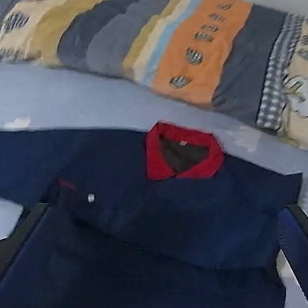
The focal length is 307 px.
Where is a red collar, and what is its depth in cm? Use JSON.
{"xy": [184, 155], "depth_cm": 70.3}
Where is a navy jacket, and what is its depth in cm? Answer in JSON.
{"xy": [153, 251], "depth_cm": 54.9}
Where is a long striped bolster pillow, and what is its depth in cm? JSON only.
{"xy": [199, 58], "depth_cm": 78.2}
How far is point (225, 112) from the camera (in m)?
0.76
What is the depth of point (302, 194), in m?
0.64
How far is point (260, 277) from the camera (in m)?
0.50
